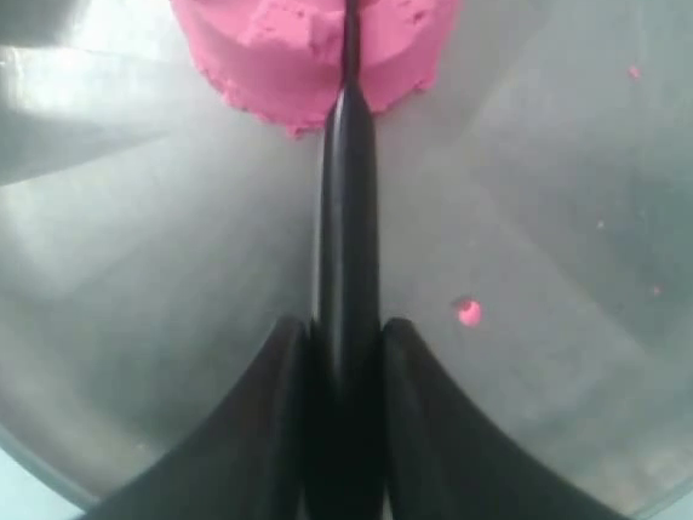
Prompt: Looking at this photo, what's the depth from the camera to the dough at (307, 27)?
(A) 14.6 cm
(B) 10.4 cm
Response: B

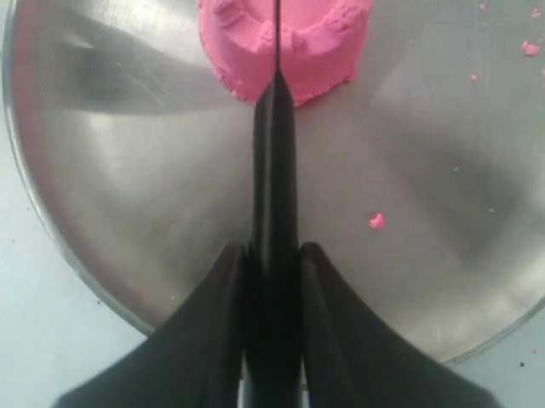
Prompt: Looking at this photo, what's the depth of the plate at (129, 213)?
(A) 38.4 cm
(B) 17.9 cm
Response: B

